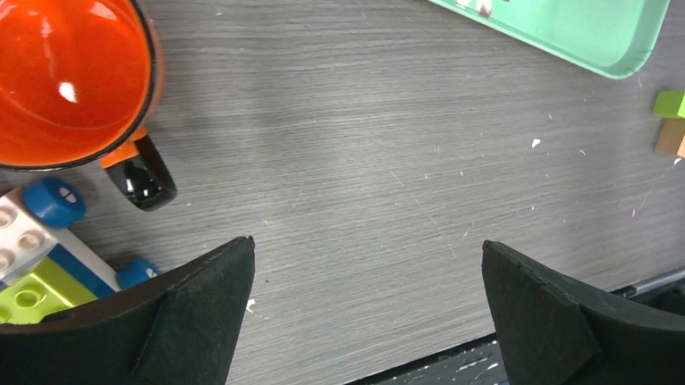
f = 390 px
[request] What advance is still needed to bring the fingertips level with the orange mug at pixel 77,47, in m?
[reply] 0.106 m
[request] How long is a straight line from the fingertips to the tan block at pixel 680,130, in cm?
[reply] 42.2 cm
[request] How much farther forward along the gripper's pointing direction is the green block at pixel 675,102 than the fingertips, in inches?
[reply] 9.5 in
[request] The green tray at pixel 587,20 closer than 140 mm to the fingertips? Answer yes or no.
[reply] no
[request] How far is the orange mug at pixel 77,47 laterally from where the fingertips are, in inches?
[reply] left 6.0 in
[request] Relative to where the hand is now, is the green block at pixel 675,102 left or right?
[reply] right
